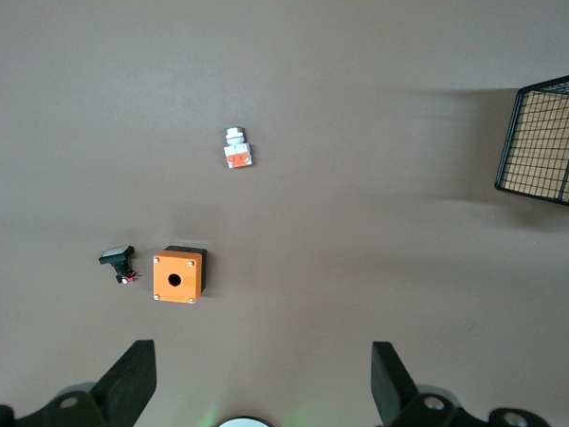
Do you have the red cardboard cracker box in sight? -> no
box visible? -> yes
